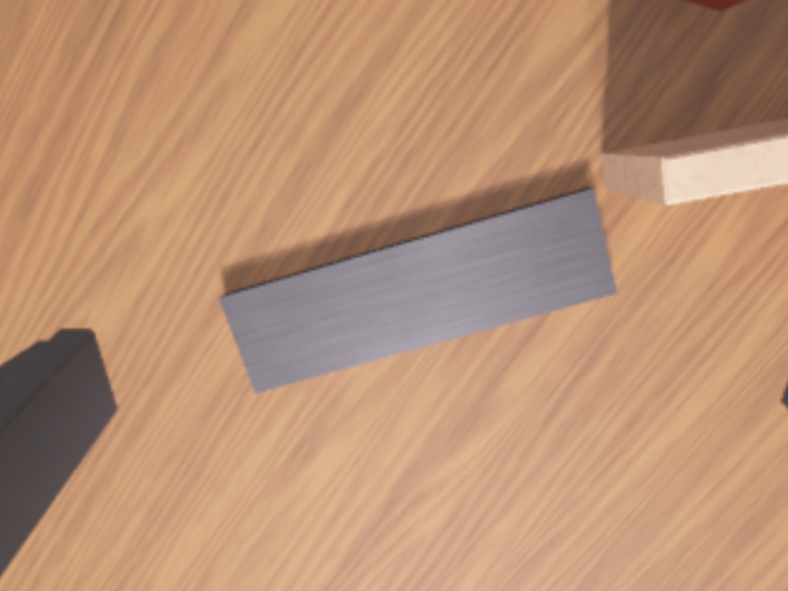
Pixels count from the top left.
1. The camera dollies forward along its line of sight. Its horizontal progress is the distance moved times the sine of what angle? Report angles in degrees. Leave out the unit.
16
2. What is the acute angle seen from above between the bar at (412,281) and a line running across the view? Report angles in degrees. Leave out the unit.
17
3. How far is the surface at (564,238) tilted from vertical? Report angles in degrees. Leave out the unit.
90
